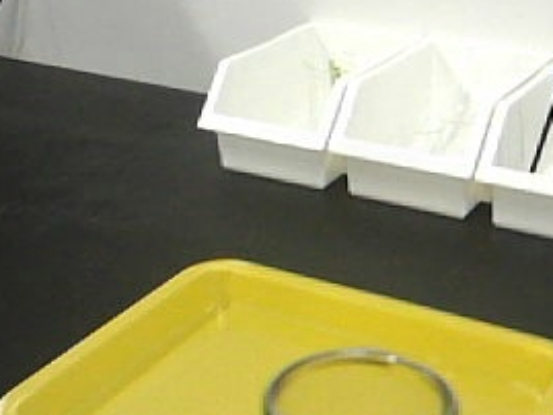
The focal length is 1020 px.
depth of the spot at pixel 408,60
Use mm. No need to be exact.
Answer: 1110
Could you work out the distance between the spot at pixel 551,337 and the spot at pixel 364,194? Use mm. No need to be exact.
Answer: 308
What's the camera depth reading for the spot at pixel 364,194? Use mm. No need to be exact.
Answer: 1038
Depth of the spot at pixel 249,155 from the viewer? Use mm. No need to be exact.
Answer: 1096
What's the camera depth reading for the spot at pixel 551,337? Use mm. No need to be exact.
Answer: 781
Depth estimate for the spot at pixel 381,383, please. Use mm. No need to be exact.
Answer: 107
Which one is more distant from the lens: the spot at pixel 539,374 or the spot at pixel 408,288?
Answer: spot at pixel 408,288
